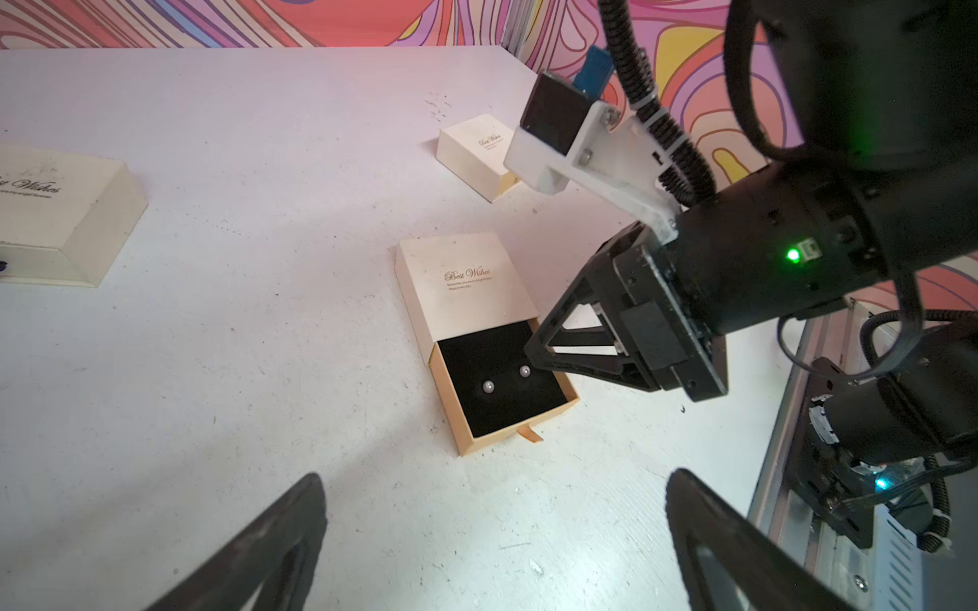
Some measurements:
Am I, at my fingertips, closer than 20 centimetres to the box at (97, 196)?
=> nope
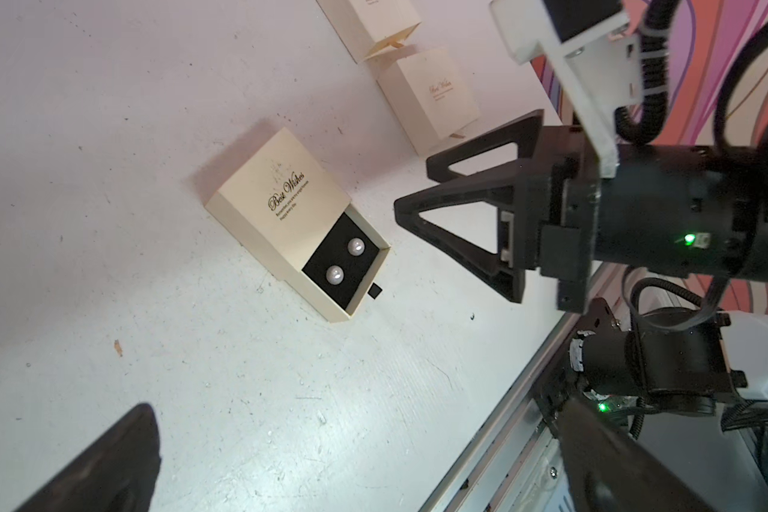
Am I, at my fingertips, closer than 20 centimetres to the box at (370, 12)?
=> nope
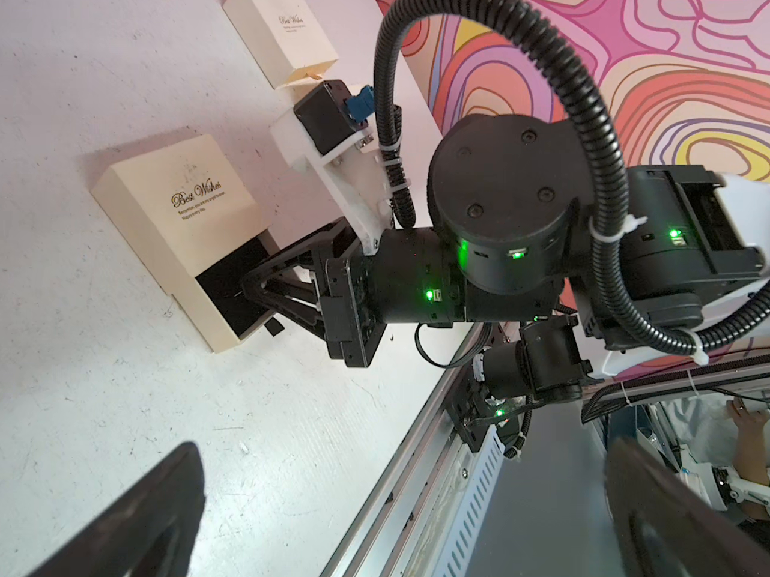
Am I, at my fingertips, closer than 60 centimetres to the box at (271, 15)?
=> yep
